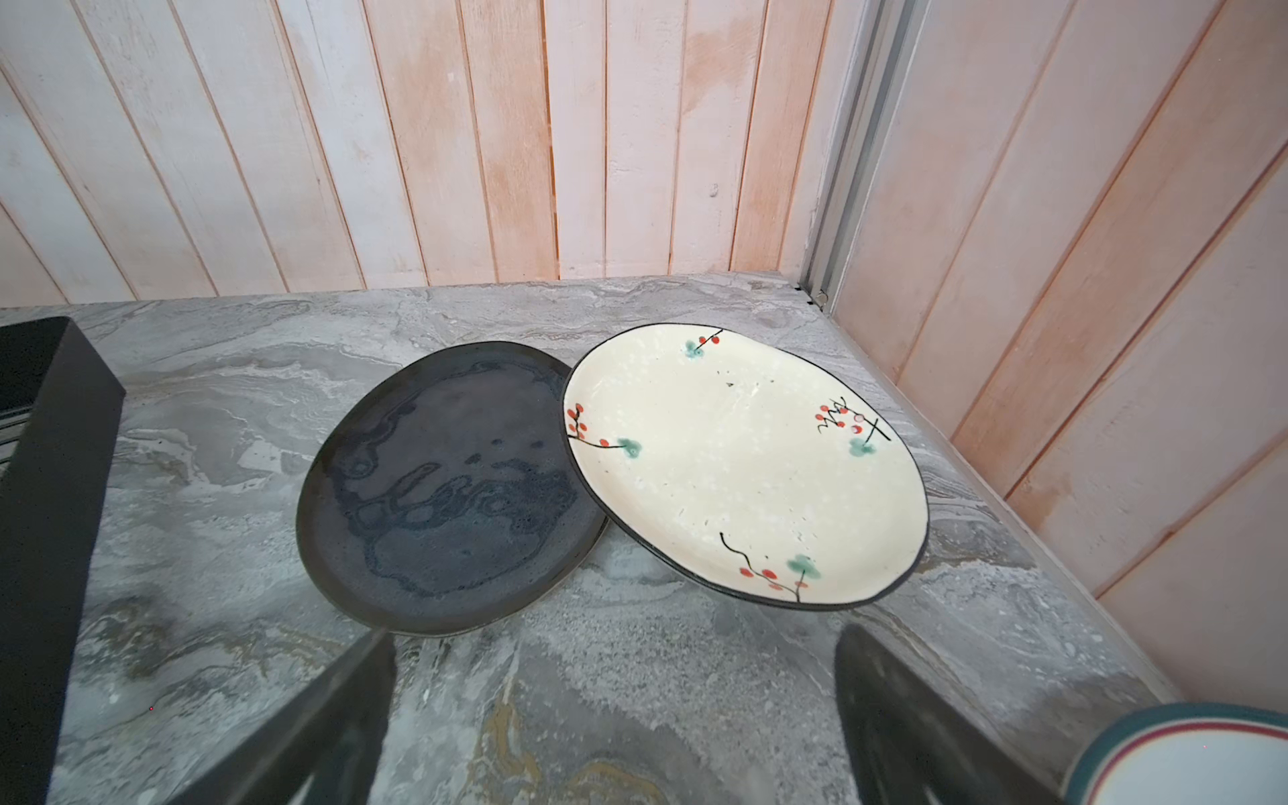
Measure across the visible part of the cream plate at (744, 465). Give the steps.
Physical size ≈ 19.1 cm
Edge pixels: (566, 388), (923, 546)
Size in pixels = √((923 - 566)² + (546 - 388)²) = 390 px
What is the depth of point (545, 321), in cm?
39.6
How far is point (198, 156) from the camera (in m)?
0.39
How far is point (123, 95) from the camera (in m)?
0.37
